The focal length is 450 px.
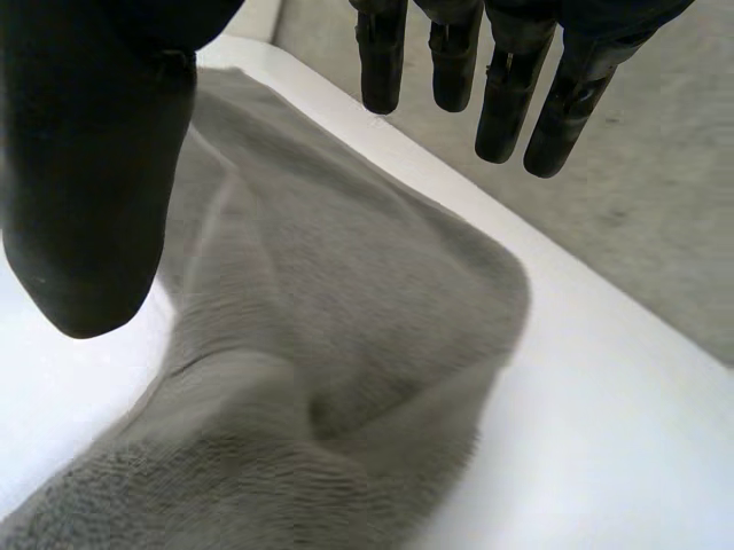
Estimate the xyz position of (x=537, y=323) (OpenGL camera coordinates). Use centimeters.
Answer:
(16.9, -5.1, -43.6)

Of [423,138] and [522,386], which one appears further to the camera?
[423,138]

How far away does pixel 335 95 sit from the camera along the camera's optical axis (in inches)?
32.26

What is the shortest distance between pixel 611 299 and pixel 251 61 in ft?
2.273

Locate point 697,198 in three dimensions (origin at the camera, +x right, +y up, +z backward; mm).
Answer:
(387, 84, -517)

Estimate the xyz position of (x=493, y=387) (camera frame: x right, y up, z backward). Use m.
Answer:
(0.099, -0.089, -0.342)

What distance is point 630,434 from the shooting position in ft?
1.132

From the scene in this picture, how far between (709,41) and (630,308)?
30.7 cm

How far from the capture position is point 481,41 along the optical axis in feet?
2.174

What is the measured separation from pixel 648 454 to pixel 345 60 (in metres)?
0.786

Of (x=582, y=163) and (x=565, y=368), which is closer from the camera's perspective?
(x=565, y=368)

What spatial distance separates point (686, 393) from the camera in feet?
1.416

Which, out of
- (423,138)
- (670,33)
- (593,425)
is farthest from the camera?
(423,138)

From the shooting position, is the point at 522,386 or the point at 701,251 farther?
the point at 701,251

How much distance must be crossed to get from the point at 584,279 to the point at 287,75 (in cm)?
60.3

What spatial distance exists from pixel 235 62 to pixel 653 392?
29.49 inches

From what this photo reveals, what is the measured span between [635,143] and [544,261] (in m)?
0.181

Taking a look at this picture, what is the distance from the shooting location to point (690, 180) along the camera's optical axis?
51.8cm

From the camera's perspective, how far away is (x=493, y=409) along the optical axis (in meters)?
0.324

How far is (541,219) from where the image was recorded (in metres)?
0.645

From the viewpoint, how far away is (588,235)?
1.987 feet

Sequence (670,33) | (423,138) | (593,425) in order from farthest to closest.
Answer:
1. (423,138)
2. (670,33)
3. (593,425)

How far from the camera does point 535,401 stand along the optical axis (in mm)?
344
